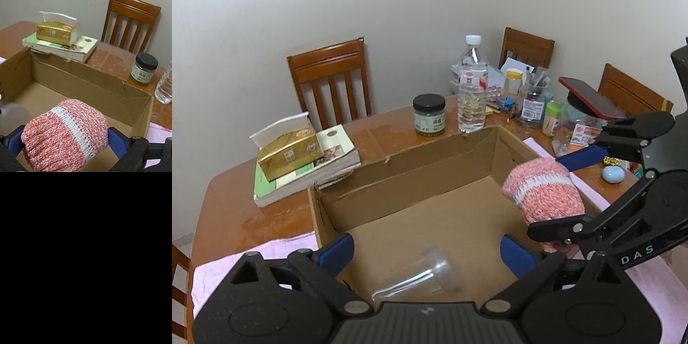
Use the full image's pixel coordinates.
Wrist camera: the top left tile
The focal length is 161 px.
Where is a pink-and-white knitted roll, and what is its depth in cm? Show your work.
Pixel: (65, 133)
Edges: (49, 110), (83, 166)
Size in the image = √((83 − 49)² + (166 − 110)²) = 66 px
Actual size ≈ 5.5 cm
Distance = focal length × actual size ÷ size in the image = 161 × 5.5 ÷ 66 = 13.4 cm
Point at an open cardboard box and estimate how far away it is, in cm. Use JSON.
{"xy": [91, 77], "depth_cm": 32.7}
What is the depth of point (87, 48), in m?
0.526
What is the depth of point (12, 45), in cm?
56.2
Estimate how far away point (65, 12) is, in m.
1.311
